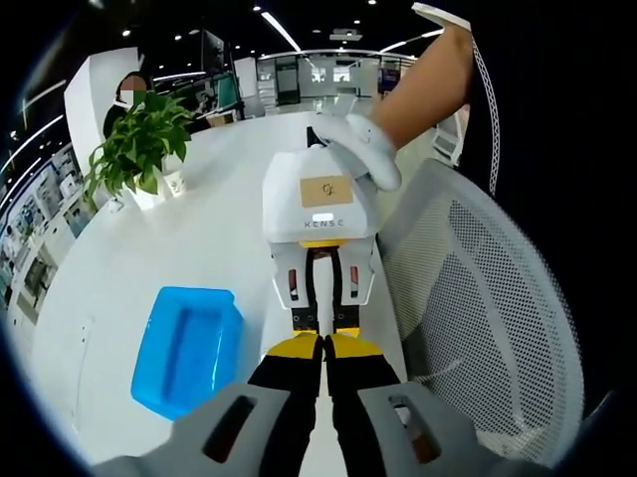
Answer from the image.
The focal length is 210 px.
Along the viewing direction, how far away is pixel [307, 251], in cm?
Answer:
16.6
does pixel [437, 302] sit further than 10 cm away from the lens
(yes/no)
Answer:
Yes
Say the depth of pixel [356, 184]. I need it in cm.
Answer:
10.6
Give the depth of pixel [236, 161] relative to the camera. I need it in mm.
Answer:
666
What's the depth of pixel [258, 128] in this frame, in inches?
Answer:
41.4
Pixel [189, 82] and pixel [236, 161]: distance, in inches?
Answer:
242.0
